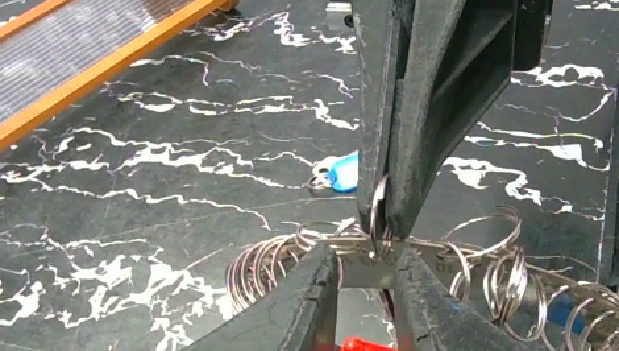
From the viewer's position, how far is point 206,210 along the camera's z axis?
1.239 feet

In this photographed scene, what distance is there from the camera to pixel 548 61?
39.8 centimetres

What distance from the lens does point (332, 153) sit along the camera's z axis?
15.21 inches

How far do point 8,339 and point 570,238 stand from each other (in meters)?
0.323

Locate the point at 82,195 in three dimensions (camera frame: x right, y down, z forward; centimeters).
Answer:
(-15.8, 1.5, 41.9)

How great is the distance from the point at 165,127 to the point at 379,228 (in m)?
0.332

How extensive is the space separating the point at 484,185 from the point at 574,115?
0.084 m

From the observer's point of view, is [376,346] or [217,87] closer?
[376,346]

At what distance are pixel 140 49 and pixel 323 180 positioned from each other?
8.99 inches

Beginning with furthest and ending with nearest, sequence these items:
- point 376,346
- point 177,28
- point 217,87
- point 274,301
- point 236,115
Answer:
point 177,28 > point 217,87 > point 236,115 > point 376,346 > point 274,301

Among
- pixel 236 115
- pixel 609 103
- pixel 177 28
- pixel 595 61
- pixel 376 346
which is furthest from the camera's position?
pixel 177 28

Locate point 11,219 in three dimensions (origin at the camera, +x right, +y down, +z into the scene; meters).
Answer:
(-0.206, 0.031, 0.419)

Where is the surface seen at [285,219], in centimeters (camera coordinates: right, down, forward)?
(-1.4, 2.7, 35.5)

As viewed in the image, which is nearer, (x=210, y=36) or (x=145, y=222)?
(x=145, y=222)

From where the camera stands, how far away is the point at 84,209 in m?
0.409

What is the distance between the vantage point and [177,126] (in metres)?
0.450

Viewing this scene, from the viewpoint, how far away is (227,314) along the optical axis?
31.6 cm

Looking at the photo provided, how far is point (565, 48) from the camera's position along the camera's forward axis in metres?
0.403

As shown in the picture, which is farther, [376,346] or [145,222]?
[145,222]

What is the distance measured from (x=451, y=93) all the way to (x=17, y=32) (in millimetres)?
566

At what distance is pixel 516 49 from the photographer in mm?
182

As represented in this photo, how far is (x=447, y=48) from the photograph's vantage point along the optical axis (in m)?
0.150

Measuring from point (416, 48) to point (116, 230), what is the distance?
294mm
